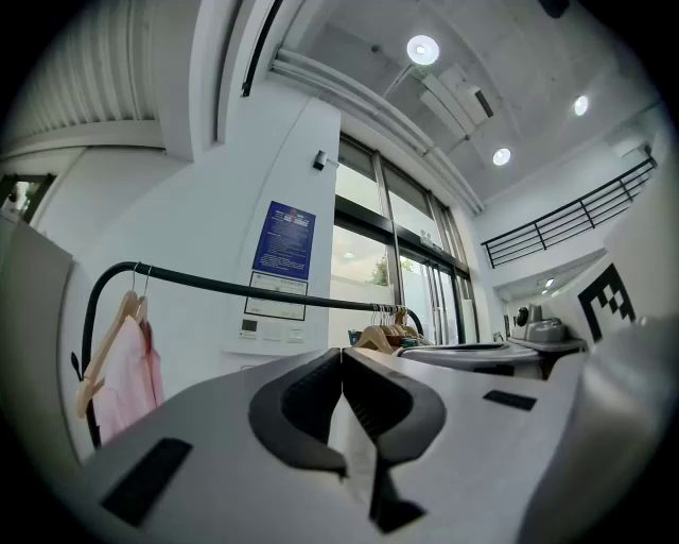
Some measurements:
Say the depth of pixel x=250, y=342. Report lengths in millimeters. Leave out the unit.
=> 634
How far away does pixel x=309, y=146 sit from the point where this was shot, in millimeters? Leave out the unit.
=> 1237
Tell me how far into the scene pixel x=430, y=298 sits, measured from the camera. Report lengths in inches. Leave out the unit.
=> 80.2
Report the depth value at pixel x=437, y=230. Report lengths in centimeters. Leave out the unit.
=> 303.8
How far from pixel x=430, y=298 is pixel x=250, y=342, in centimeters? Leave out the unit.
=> 216.5
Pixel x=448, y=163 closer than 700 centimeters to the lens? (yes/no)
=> yes
